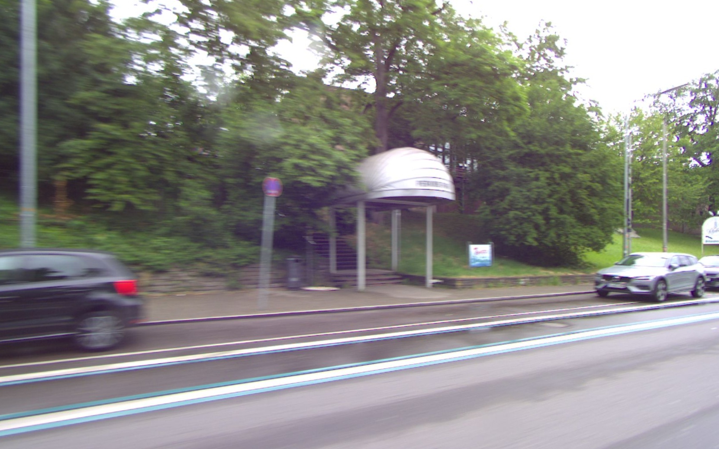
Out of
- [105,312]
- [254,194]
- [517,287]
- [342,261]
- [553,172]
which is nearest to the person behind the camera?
[105,312]

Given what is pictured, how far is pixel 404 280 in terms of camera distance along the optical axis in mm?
16062

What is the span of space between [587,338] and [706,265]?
14884 mm

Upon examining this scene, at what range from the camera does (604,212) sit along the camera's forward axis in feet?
63.4

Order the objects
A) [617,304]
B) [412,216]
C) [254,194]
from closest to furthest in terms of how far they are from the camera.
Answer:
[617,304] < [254,194] < [412,216]

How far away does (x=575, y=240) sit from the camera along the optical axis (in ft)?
62.4

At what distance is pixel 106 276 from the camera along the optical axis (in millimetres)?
6227

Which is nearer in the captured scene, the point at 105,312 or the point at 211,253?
the point at 105,312

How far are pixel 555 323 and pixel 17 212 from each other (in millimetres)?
14062

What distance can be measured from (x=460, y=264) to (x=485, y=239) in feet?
13.5

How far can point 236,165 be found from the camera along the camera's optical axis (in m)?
14.7

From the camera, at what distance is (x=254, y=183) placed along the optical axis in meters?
13.4

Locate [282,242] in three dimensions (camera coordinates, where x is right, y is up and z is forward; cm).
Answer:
(-271, -62, 1470)

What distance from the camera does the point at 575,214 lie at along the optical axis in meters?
21.6

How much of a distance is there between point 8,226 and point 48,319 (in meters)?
7.54

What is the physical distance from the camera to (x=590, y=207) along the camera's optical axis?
18873 millimetres

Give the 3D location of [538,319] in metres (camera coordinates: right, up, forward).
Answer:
(3.77, -1.95, 9.11)

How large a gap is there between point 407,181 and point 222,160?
7.38m

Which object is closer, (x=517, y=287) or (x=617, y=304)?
(x=617, y=304)

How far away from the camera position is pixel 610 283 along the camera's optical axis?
14.2m

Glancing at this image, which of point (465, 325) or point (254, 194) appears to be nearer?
point (465, 325)

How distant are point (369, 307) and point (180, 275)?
5605mm

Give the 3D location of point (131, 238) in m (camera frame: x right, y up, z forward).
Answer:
(-6.67, -0.39, 12.20)
